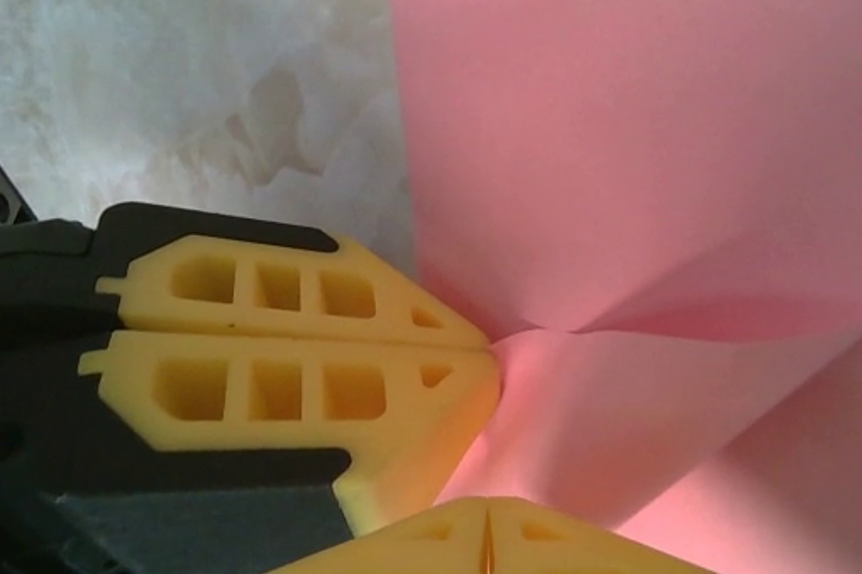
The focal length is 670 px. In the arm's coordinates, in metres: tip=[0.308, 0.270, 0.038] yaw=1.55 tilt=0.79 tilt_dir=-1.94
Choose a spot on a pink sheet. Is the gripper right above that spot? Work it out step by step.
Pink sheet: at (713, 99)
Spot straight below the gripper: (587, 468)
Gap right in the picture ≈ 0.016 m
Gap up in the picture ≈ 0.058 m
Picture right, in the arm's axes = (cos(yaw), sin(yaw)) = (cos(1.55), sin(1.55)) = (0.021, 1.000)
Picture up, in the arm's axes = (-sin(yaw), cos(yaw)) = (-1.000, 0.021)
Move = gap right × picture right + gap up × picture up = 0.016 × (0.021, 1.000) + 0.058 × (-1.000, 0.021) = (-0.058, 0.017) m
Target = tip + move = (0.308, 0.270) + (-0.058, 0.017) = (0.250, 0.287) m
Length of the move = √((-0.058)² + 0.017²) = 0.060 m
Lined up (within 0.02 m)? 0.060 ≥ 0.02, so no
